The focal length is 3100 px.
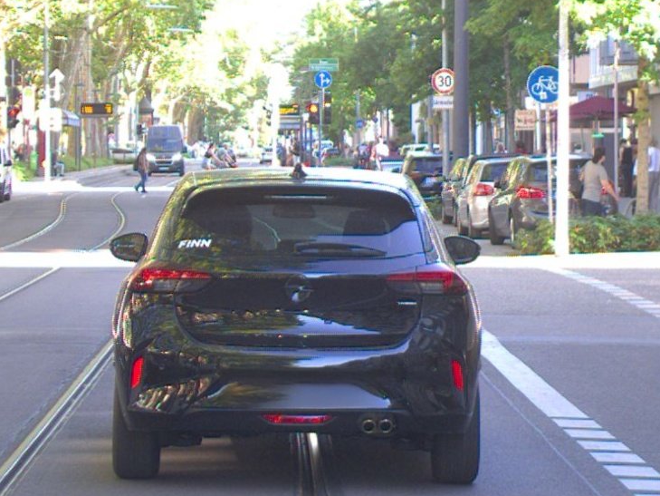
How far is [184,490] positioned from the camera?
14093 millimetres

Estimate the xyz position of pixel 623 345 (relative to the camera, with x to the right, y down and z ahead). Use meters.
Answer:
(2.41, 0.80, 25.53)

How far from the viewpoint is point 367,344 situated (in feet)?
44.2

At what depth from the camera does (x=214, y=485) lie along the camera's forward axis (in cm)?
1425

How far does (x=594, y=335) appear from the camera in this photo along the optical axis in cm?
2626

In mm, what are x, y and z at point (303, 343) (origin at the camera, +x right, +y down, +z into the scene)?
(-114, 407, 13410)

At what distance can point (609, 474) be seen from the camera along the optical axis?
15361 millimetres

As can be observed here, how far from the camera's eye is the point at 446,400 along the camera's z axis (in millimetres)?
13479

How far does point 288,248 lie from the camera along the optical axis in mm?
13604

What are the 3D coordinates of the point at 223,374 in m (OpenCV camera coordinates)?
(-0.46, 0.54, 13.42)

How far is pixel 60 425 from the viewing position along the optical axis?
17325mm

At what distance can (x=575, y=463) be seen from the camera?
15.8 m
